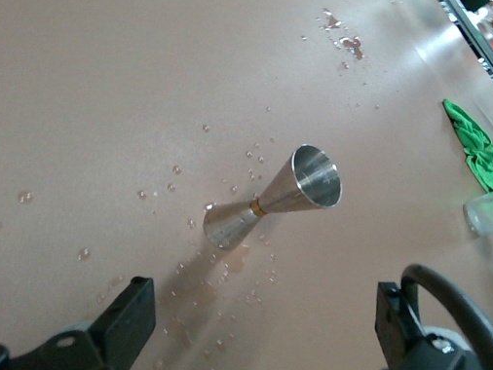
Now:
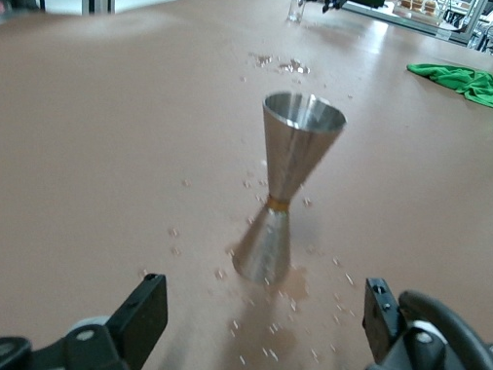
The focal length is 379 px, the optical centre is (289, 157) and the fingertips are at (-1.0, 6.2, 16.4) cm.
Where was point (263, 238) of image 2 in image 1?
[234, 221]
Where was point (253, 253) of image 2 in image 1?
[221, 224]
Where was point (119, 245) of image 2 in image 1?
[133, 161]
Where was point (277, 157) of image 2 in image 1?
[278, 192]
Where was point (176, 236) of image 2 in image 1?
[177, 174]
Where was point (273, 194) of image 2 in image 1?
[260, 202]
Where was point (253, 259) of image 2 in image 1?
[219, 227]
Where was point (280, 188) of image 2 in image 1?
[266, 203]
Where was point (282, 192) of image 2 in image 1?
[266, 206]
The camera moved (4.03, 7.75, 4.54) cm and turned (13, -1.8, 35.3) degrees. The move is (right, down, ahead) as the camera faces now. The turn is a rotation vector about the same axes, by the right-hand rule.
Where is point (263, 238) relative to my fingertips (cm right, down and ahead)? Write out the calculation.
In image 1: (234, 221)
Lens distortion: small
With the camera's turn undone = (234, 221) rotated by (-13, 1.8, -35.3) degrees = (319, 327)
Shift in y = 327 − 238 = 89 px
Pixels from centre = 327 − 157 = 170 px
Depth = (focal length × move down − pixels from centre × move ahead) / shift = (379 × 7.75 − 170 × 4.54) / 89 = (2937.25 − 771.8) / 89 = 2165.45 / 89 = 24.3 cm
Right of the camera = (x − centre x) × depth / focal length = (263 − 289) × 24.3 / 379 = -1.7 cm
Down from the camera = (y − centre y) × depth / focal length = (238 − 157) × 24.3 / 379 = 5.2 cm
From the fingertips = (right, down, depth) − fingertips = (-1.7, 5.2, 24.3) − (-1.0, 6.2, 16.4) = (-0.7, -1.0, 7.9) cm
Between the fingers? no
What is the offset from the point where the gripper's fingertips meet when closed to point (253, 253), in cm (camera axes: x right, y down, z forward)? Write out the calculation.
In image 1: (221, 224)
Lens distortion: small
With the camera's turn undone = (221, 224) rotated by (-13, 1.8, -35.3) degrees = (310, 339)
Shift in y = 339 − 253 = 86 px
Pixels from centre = 339 − 157 = 182 px
Depth = (focal length × move down − pixels from centre × move ahead) / shift = (379 × 7.75 − 182 × 4.54) / 86 = (2937.25 − 826.28) / 86 = 2110.97 / 86 = 24.5 cm
Right of the camera = (x − centre x) × depth / focal length = (253 − 289) × 24.5 / 379 = -2.3 cm
Down from the camera = (y − centre y) × depth / focal length = (253 − 157) × 24.5 / 379 = 6.2 cm
From the fingertips = (right, down, depth) − fingertips = (-2.3, 6.2, 24.5) − (-1.0, 6.2, 16.4) = (-1.3, 0.0, 8.1) cm
Between the fingers? no
